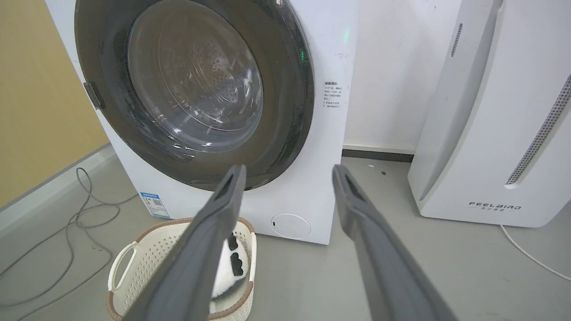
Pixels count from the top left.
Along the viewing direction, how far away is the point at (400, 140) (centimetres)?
93.8

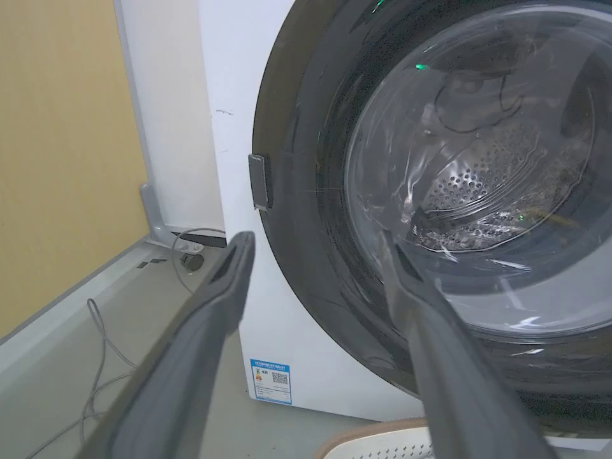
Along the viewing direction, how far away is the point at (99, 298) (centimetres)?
90.7

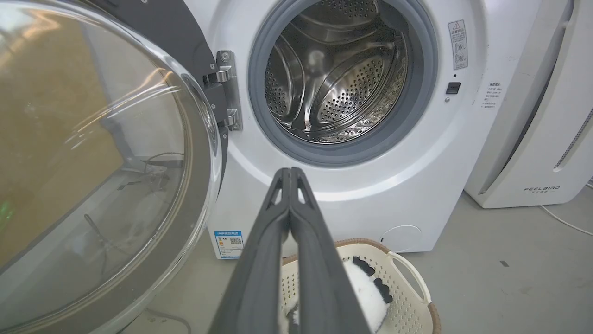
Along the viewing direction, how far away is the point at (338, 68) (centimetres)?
71.6

